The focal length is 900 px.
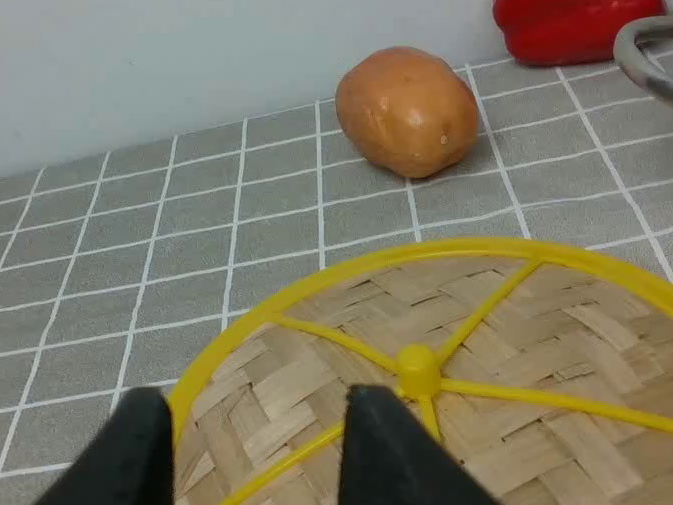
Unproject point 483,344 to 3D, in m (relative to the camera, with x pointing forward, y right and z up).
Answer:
(0.324, 0.051, -0.032)

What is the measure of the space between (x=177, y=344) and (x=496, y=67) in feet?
0.889

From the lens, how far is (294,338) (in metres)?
0.359

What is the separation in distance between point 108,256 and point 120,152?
12.2 cm

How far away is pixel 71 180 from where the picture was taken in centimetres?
56.9

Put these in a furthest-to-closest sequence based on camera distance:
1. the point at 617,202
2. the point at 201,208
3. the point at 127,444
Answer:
the point at 201,208 → the point at 617,202 → the point at 127,444

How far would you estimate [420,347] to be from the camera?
30.2cm

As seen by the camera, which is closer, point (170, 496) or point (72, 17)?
point (170, 496)

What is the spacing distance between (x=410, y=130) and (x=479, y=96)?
0.105 metres

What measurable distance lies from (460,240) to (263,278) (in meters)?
0.098

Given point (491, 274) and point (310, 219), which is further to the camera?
point (310, 219)

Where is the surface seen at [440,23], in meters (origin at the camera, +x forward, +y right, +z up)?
(0.558, 0.063, 0.140)

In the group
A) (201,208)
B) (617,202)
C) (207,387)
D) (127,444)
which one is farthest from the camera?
(201,208)

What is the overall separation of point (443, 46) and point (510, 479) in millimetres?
348

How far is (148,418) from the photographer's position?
0.334 feet

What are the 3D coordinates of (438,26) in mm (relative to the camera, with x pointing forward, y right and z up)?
(559, 62, 138)

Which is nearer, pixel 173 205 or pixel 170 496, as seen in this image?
pixel 170 496

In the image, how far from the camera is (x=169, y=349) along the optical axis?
40.9 centimetres

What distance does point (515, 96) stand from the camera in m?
0.522

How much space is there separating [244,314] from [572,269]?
136 millimetres

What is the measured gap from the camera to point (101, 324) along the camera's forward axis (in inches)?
17.18

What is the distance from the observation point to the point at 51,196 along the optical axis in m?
0.558

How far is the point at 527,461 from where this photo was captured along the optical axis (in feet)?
0.931
